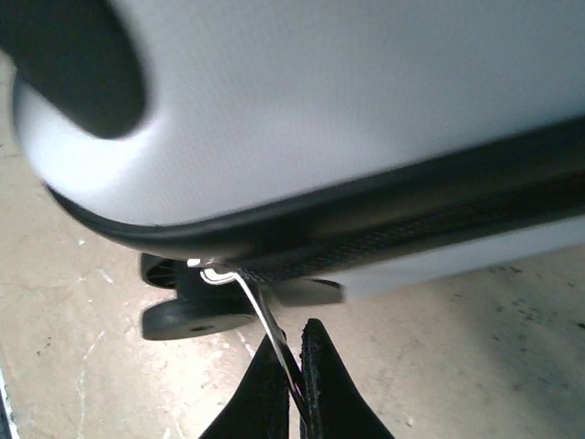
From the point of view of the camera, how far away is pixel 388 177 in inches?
2.46

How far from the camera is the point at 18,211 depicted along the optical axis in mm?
297

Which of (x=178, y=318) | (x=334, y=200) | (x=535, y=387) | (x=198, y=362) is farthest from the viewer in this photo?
(x=198, y=362)

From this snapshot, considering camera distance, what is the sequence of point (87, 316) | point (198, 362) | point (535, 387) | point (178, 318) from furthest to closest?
1. point (87, 316)
2. point (198, 362)
3. point (535, 387)
4. point (178, 318)

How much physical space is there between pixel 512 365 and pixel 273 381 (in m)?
0.169

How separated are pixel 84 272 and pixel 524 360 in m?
0.281

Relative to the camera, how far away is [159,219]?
0.217 ft

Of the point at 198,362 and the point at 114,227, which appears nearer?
the point at 114,227

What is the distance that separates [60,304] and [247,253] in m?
0.250

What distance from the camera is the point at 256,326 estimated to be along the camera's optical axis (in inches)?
8.51

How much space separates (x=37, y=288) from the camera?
26.6 centimetres

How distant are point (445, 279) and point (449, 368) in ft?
0.152

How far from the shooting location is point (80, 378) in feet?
0.764

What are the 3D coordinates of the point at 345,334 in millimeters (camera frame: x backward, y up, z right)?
(-203, -65, 30)

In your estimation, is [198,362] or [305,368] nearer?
[305,368]

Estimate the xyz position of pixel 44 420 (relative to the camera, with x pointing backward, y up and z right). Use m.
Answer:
(-0.229, -0.128, -0.159)

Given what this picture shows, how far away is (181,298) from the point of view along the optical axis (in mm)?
132

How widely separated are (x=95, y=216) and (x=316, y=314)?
0.533 ft

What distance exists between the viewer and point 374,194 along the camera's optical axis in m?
0.063

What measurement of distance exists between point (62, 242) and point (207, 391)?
0.538 feet

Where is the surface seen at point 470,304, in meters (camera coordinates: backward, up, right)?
(-0.193, -0.046, 0.096)

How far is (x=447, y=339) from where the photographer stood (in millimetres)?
190

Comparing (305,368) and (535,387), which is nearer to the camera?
(305,368)
